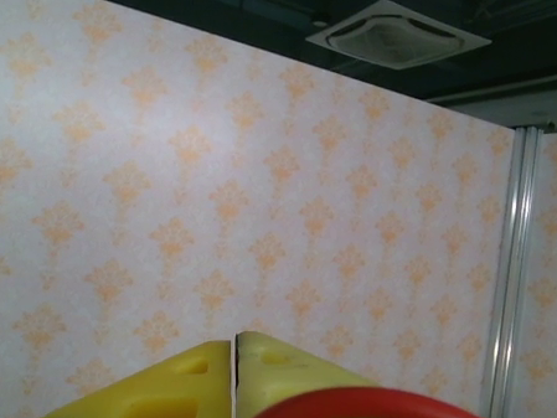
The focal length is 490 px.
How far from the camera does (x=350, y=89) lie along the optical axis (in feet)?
2.451

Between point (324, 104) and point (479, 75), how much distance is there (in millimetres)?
3443

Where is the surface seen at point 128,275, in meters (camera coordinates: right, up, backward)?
(-0.190, -0.084, -0.608)

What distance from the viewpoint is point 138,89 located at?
594mm

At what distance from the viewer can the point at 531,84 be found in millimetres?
3467

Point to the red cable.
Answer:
(367, 408)

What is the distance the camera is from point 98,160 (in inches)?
22.79

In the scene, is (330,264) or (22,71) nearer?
(22,71)

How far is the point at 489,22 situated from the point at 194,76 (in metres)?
3.253

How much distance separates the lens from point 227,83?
0.651 meters

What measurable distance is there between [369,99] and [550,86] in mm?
3218

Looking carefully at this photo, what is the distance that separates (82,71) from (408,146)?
51.6cm

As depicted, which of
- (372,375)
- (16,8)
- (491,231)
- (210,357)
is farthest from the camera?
(491,231)

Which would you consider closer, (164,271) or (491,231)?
(164,271)

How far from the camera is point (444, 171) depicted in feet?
2.794

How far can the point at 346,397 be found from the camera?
6.4 centimetres

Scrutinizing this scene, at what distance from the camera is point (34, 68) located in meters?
0.534

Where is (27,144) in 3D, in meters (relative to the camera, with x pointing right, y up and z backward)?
(-0.290, 0.074, -0.538)
